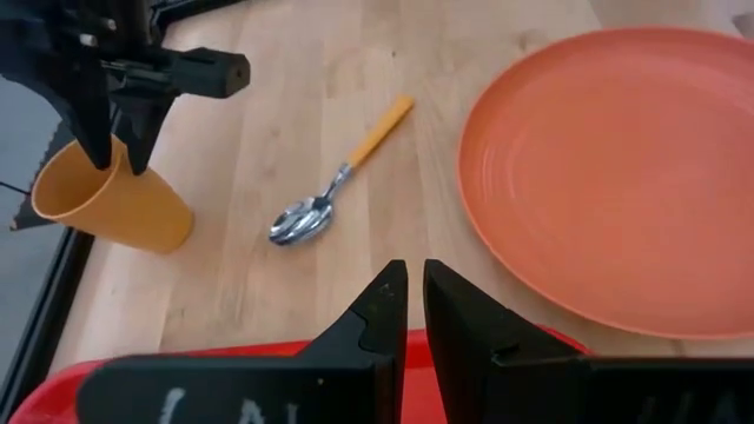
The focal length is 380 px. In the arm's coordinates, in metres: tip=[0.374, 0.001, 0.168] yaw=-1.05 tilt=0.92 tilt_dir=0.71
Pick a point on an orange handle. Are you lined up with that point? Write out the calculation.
Orange handle: pixel (404, 104)
Spot straight below the gripper: (460, 377)
Gap right in the image ≈ -0.024 m
Gap up in the image ≈ 0.246 m
Image right, in the arm's axes = (cos(yaw), sin(yaw)) = (cos(-1.05), sin(-1.05)) = (0.498, -0.867)
Image up, in the arm's axes = (-sin(yaw), cos(yaw)) = (0.867, 0.498)
Move = gap right × image right + gap up × image up = -0.024 × (0.498, -0.867) + 0.246 × (0.867, 0.498) = (0.201, 0.143) m
Goal = tip + move = (0.374, 0.001) + (0.201, 0.143) = (0.575, 0.144) m
Distance to move = √(0.201² + 0.143²) = 0.247 m
Lined up (within 0.02 m)? 0.247 ≥ 0.02, so no
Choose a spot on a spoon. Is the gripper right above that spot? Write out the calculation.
Spoon: pixel (304, 218)
Spot straight below the gripper: (460, 377)
Gap right in the image ≈ -0.114 m
Gap up in the image ≈ 0.127 m
Image right, in the arm's axes = (cos(yaw), sin(yaw)) = (cos(-1.05), sin(-1.05)) = (0.498, -0.867)
Image up, in the arm's axes = (-sin(yaw), cos(yaw)) = (0.867, 0.498)
Move = gap right × image right + gap up × image up = -0.114 × (0.498, -0.867) + 0.127 × (0.867, 0.498) = (0.053, 0.162) m
Goal = tip + move = (0.374, 0.001) + (0.053, 0.162) = (0.427, 0.163) m
Distance to move = √(0.053² + 0.162²) = 0.170 m
Lined up (within 0.02 m)? 0.170 ≥ 0.02, so no
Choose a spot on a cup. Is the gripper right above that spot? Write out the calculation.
Cup: pixel (124, 206)
Spot straight below the gripper: (460, 377)
Gap right in the image ≈ -0.242 m
Gap up in the image ≈ 0.121 m
Image right, in the arm's axes = (cos(yaw), sin(yaw)) = (cos(-1.05), sin(-1.05)) = (0.498, -0.867)
Image up, in the arm's axes = (-sin(yaw), cos(yaw)) = (0.867, 0.498)
Move = gap right × image right + gap up × image up = -0.242 × (0.498, -0.867) + 0.121 × (0.867, 0.498) = (-0.016, 0.270) m
Goal = tip + move = (0.374, 0.001) + (-0.016, 0.270) = (0.358, 0.271) m
Distance to move = √((-0.016)² + 0.270²) = 0.270 m
Lined up (within 0.02 m)? 0.270 ≥ 0.02, so no
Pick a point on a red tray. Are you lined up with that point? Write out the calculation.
Red tray: pixel (53, 398)
Spot straight below the gripper: (460, 377)
Gap right in the image ≈ -0.324 m
Gap up in the image ≈ -0.007 m
Image right, in the arm's axes = (cos(yaw), sin(yaw)) = (cos(-1.05), sin(-1.05)) = (0.498, -0.867)
Image up, in the arm's axes = (-sin(yaw), cos(yaw)) = (0.867, 0.498)
Move = gap right × image right + gap up × image up = -0.324 × (0.498, -0.867) + (-0.007) × (0.867, 0.498) = (-0.167, 0.277) m
Goal = tip + move = (0.374, 0.001) + (-0.167, 0.277) = (0.207, 0.278) m
Distance to move = √((-0.167)² + 0.277²) = 0.323 m
Lined up (within 0.02 m)? 0.323 ≥ 0.02, so no
